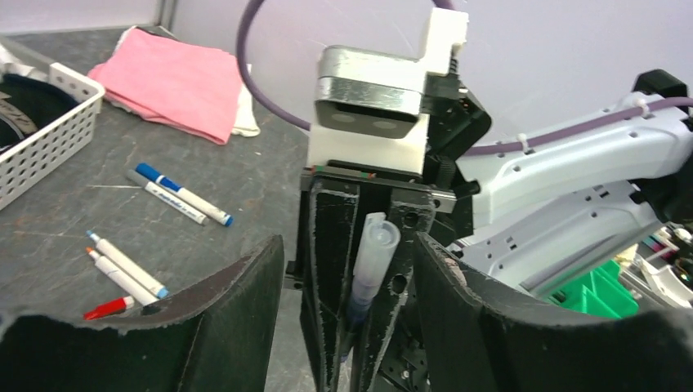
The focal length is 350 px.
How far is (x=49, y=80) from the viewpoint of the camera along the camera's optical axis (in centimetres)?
42.3

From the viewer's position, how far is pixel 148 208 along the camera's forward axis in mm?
446

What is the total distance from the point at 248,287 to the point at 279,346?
14.04 inches

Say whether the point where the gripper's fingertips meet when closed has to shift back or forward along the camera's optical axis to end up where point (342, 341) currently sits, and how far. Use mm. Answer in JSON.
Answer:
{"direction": "forward", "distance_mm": 19}

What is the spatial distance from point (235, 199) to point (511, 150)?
0.389m

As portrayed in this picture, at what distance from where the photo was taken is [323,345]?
0.541 ft

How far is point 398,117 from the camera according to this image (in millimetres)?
139

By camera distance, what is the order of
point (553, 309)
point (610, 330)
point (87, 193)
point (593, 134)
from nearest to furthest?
point (610, 330), point (553, 309), point (593, 134), point (87, 193)

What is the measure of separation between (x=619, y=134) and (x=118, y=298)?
0.490 meters

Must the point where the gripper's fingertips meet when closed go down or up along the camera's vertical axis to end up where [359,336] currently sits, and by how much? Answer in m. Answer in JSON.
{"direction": "down", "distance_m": 0.048}

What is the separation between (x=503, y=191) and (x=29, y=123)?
1.555ft

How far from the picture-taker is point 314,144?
17.5cm

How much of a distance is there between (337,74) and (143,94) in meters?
0.522

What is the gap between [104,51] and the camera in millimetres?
605

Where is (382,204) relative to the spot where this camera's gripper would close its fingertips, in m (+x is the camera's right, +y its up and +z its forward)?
(0.017, 0.015, 0.023)

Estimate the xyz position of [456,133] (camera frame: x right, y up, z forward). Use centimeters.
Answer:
(7.1, 4.3, 23.9)

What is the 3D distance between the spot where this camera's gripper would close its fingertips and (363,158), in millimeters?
49

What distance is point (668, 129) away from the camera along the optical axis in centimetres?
27.5

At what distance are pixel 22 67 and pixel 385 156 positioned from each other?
1.585 ft

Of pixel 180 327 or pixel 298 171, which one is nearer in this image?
pixel 180 327

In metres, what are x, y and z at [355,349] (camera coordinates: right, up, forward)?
(0.001, -0.074, 0.170)

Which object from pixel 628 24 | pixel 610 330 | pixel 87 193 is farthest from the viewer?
pixel 628 24

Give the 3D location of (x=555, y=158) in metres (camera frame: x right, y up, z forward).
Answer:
(0.166, 0.031, 0.287)

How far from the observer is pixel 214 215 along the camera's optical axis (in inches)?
18.78

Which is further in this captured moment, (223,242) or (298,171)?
(298,171)

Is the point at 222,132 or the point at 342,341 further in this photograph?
the point at 222,132

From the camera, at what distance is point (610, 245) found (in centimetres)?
36.0
